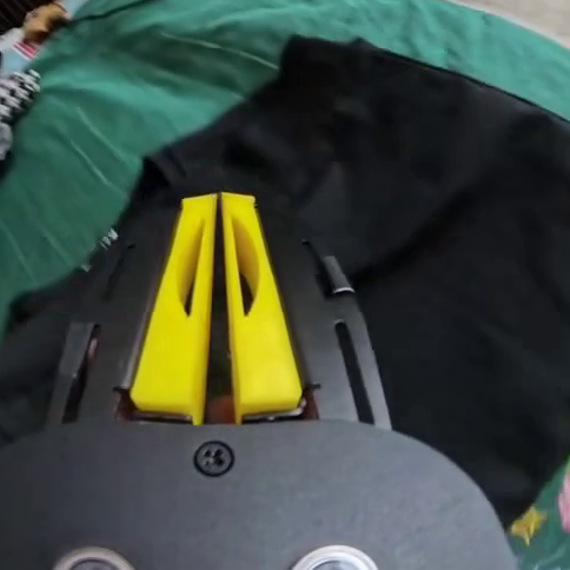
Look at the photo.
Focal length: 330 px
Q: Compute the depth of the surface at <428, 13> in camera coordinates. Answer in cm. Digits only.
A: 34.7
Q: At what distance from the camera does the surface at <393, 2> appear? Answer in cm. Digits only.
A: 36.4
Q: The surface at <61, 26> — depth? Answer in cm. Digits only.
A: 57.7
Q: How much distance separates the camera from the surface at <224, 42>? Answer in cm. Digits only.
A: 41.4
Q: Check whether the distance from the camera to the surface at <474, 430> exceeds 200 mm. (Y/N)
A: Y
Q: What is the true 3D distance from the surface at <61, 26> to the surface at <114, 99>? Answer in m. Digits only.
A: 0.490
